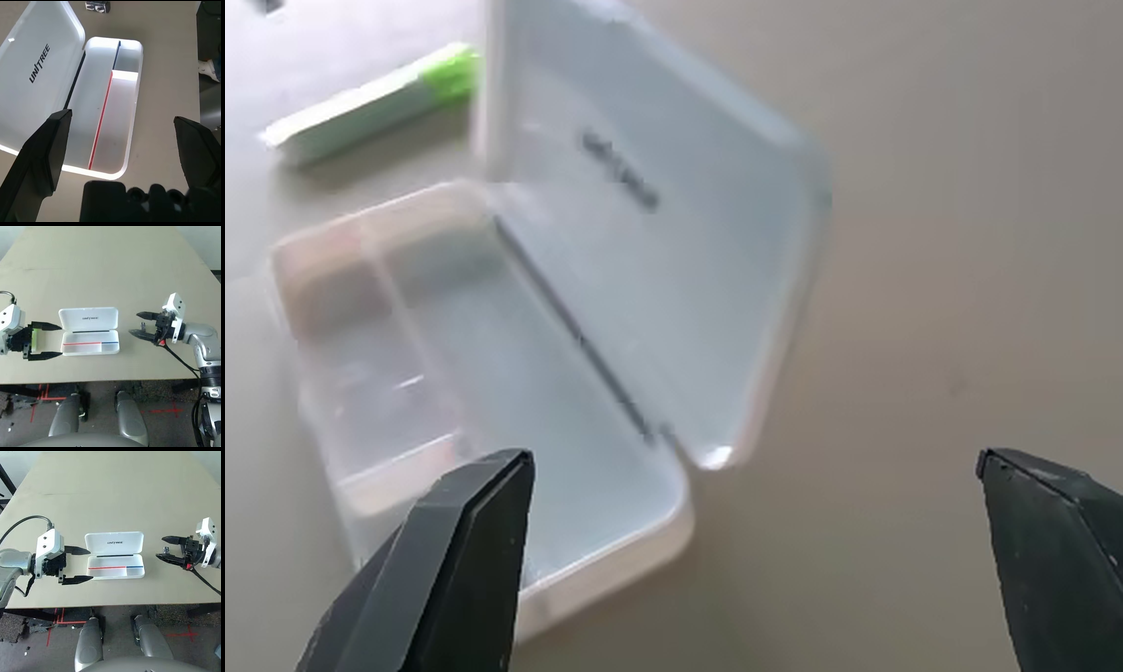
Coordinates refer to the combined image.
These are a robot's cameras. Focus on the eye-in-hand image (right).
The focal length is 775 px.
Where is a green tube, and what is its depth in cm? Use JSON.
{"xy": [374, 107], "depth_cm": 38.3}
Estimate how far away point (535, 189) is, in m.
0.277
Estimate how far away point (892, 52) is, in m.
0.399
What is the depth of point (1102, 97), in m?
0.348
